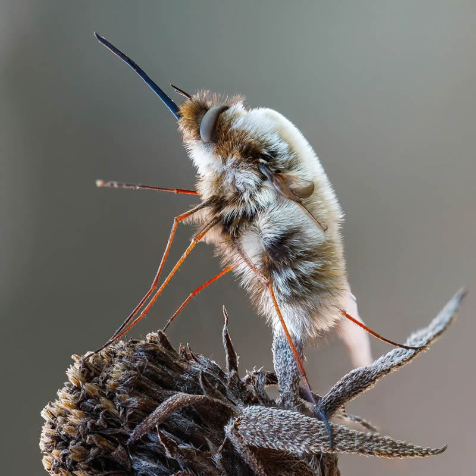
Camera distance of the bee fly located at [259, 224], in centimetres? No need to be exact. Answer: ~3 centimetres
